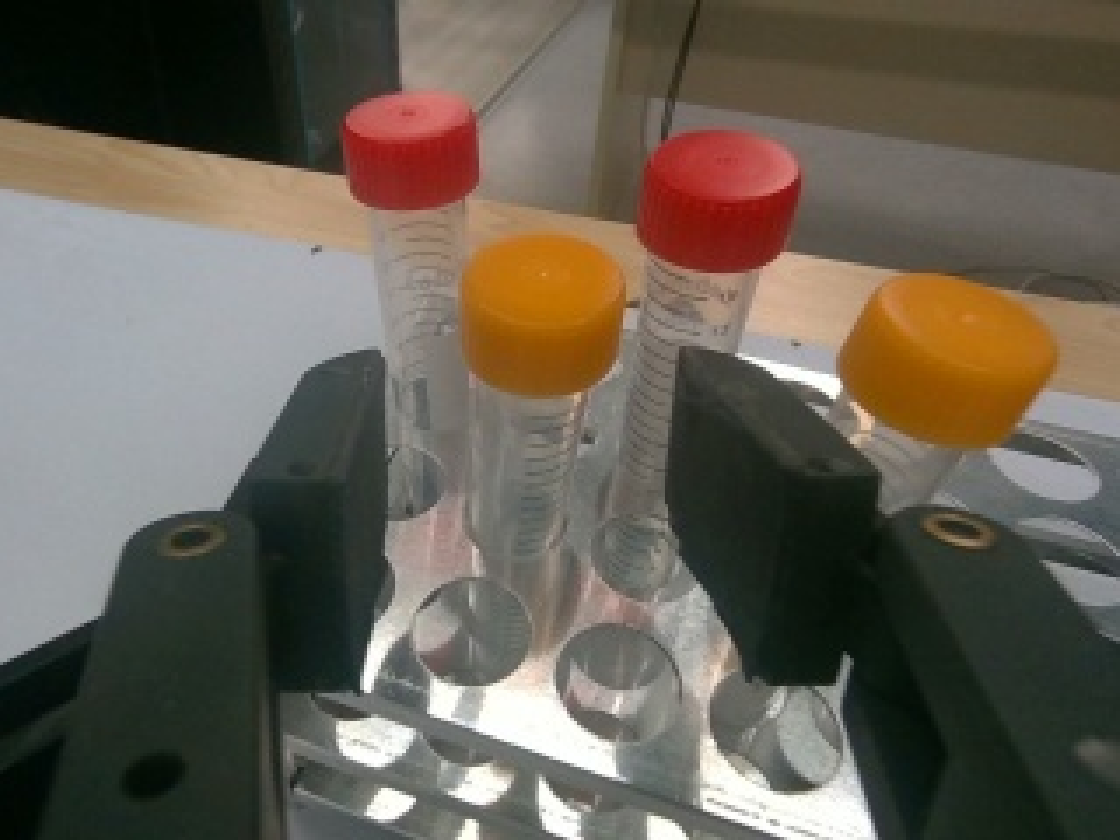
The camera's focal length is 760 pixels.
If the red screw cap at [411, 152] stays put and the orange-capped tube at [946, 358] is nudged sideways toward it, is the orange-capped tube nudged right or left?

left

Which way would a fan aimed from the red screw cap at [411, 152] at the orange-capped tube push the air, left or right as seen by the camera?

right

